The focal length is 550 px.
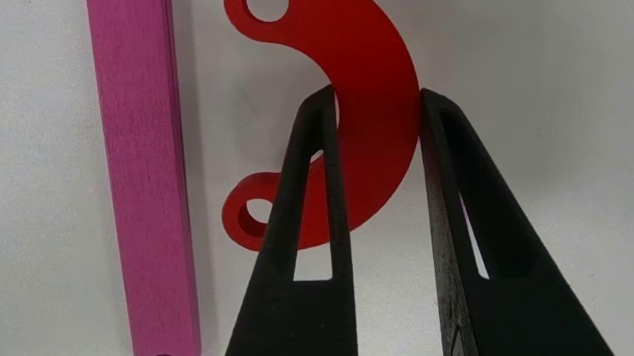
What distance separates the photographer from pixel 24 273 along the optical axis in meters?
0.163

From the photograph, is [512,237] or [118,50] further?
[118,50]

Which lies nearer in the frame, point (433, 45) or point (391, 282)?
point (433, 45)

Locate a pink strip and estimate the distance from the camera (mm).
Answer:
(139,151), 142 mm

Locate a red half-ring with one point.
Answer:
(346, 26)

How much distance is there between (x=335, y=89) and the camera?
123mm

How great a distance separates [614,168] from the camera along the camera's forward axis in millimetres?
145

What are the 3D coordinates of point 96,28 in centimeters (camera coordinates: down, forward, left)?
(-3.7, 13.2, 5.4)

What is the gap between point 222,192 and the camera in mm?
151

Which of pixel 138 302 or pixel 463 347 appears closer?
pixel 463 347

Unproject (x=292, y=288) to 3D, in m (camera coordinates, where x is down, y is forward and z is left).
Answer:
(0.016, 0.082, 0.003)

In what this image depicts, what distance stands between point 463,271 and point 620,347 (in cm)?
11.5

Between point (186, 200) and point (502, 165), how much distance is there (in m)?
0.086

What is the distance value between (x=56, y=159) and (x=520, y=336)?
12.7 centimetres

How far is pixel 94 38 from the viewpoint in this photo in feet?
0.435

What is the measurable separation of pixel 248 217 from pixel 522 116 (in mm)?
78

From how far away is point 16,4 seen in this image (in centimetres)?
13.5

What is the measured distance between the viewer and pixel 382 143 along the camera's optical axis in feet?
0.415

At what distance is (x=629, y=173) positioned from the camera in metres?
0.145
